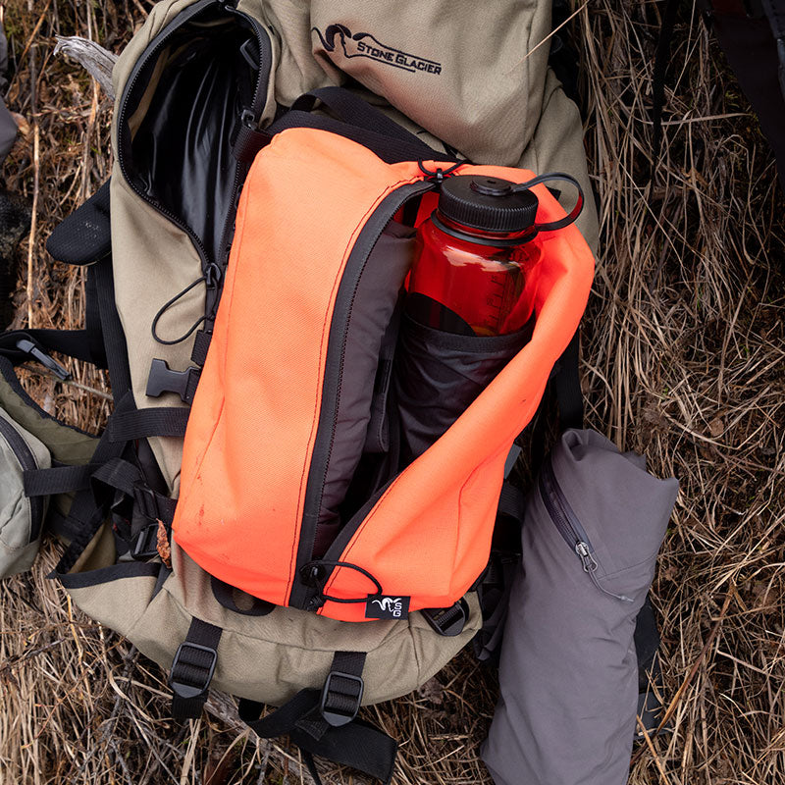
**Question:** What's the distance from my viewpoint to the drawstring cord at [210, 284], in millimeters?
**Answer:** About 822 mm.

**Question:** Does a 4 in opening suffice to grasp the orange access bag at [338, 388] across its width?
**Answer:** Nope.

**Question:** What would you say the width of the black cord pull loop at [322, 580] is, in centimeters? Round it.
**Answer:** About 3 cm.

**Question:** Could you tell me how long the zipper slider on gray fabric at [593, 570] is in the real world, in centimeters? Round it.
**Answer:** About 6 cm.

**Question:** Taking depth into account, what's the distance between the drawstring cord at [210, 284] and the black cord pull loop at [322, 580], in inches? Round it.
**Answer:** About 10 in.

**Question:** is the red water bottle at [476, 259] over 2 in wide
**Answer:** Yep.

